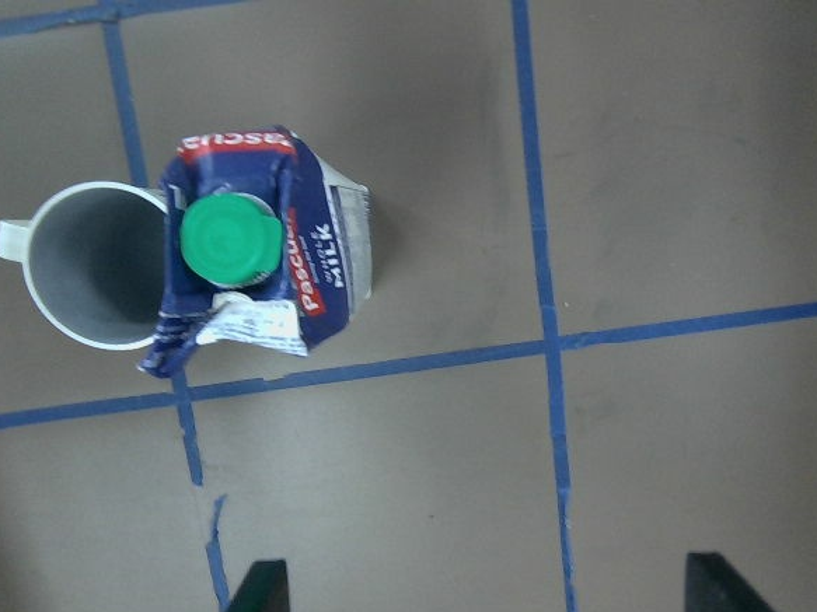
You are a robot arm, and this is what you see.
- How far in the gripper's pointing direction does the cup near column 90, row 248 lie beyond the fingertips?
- 21.9 centimeters.
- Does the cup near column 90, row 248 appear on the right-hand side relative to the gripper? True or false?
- False.
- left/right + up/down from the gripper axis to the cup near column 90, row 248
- 20.9 centimeters left and 8.9 centimeters up.
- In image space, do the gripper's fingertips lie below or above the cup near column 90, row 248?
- Below.
